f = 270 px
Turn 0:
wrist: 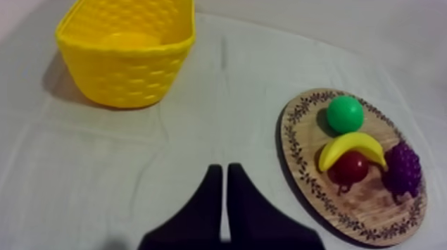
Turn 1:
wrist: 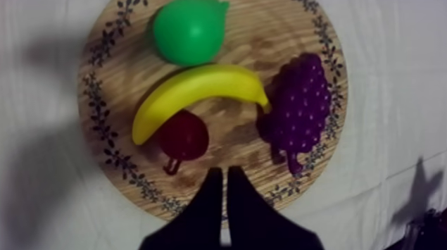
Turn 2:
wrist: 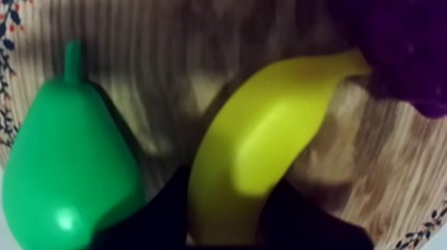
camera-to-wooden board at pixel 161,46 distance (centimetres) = 11.0
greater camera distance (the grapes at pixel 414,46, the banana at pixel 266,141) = banana
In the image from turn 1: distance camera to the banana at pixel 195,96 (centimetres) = 26.3
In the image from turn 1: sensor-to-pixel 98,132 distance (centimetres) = 27.3
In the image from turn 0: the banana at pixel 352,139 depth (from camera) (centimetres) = 40.3
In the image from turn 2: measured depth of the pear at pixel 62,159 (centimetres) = 8.1
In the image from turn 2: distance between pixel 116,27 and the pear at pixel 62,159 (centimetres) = 6.0
